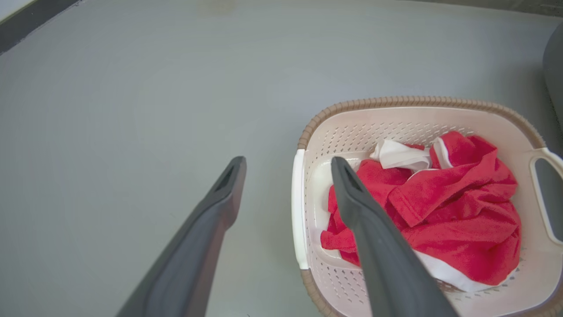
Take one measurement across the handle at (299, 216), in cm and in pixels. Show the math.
Physical size ≈ 10.8 cm
Edge pixels: (297, 150), (301, 269)
Size in the image = √((301 - 297)² + (269 - 150)²) = 119 px
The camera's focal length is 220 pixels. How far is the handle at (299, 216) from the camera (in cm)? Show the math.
Distance from the camera = focal length · physical size / size in the image = 220 · 10.8 / 119 = 20.0 cm
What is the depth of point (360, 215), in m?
0.073
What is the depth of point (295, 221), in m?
0.187
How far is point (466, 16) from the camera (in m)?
0.440
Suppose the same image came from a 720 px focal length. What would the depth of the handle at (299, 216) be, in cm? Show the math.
Distance from the camera = focal length · physical size / size in the image = 720 · 10.8 / 119 = 65.3 cm
